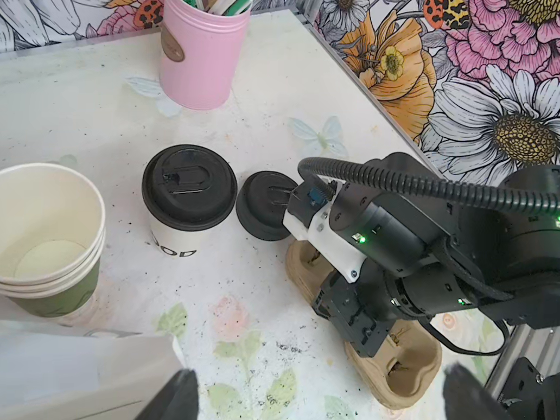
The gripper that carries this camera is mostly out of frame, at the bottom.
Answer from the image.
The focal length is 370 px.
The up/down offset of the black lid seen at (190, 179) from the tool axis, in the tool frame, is 6.7 cm down.
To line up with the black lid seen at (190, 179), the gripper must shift left.
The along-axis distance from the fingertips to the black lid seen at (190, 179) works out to 25.4 cm.
